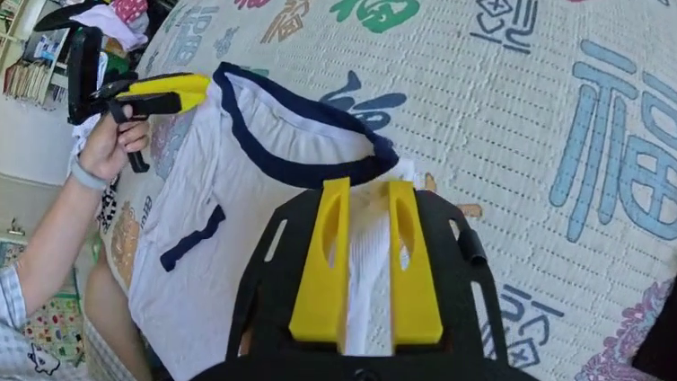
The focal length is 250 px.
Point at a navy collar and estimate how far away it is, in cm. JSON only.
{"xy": [383, 159], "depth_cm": 18.1}
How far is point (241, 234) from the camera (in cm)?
23.5
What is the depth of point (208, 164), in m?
0.273
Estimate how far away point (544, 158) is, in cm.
14.9
